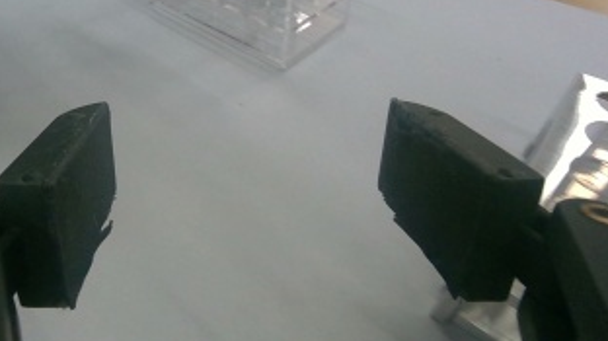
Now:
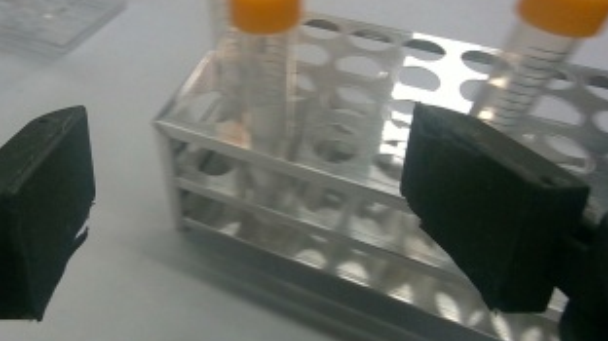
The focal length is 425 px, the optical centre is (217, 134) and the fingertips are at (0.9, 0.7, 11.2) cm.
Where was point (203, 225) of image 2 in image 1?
[471, 321]
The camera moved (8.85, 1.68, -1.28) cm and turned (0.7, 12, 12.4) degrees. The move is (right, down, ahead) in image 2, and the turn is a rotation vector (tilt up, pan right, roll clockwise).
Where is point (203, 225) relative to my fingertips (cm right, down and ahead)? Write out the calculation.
Same point in image 1: (471, 321)
Lens distortion: small
Corrected for the turn = (471, 321) rotated by (-0.7, -12, -12.4) degrees = (394, 264)
Shift in x = 394 − 203 = 191 px
Pixels from centre = 394 − 217 = 177 px
Depth = (focal length × move right − pixels from centre × move ahead) / shift = (425 × 8.85 − 177 × (-1.28)) / 191 = (3761.25 − (-226.56)) / 191 = 3987.81 / 191 = 20.9 cm
Right of the camera = (x − centre x) × depth / focal length = (203 − 217) × 20.9 / 425 = -0.7 cm
Down from the camera = (y − centre y) × depth / focal length = (225 − 134) × 20.9 / 425 = 4.5 cm
From the fingertips = (right, down, depth) − fingertips = (-0.7, 4.5, 20.9) − (0.9, 0.7, 11.2) = (-1.6, 3.8, 9.7) cm
Would closing now pinch that exact spot? no
